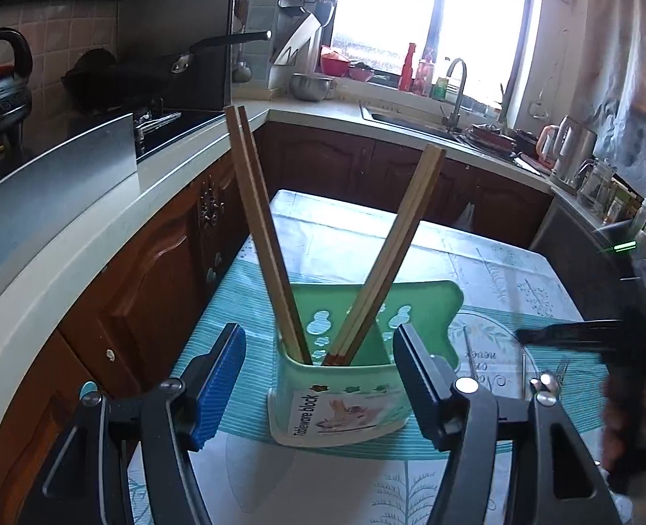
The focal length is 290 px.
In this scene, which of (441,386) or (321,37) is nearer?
(441,386)

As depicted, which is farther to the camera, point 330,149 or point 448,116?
point 448,116

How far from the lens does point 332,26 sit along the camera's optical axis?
109.3cm

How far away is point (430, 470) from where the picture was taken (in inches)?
8.15

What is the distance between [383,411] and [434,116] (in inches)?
54.67

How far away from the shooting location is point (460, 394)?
7.1 centimetres

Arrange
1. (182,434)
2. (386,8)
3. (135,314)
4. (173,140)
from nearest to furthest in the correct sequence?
(182,434)
(135,314)
(173,140)
(386,8)

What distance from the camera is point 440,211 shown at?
964mm

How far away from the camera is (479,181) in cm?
88.5

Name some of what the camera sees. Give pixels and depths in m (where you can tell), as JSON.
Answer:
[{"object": "white counter", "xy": [67, 272]}, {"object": "green utensil holder", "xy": [342, 376], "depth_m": 0.143}, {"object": "sink", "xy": [407, 121]}]

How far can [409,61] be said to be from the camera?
110.3cm

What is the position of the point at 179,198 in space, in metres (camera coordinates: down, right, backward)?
(-0.103, -0.237, -0.431)

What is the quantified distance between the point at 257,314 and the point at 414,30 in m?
1.525

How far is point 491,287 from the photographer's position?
44.5 cm

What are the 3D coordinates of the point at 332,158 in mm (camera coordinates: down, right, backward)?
(-328, 32, -876)

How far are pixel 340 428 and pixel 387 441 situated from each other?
7.3 cm

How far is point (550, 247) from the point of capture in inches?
33.48

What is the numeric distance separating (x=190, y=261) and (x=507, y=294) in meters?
0.599
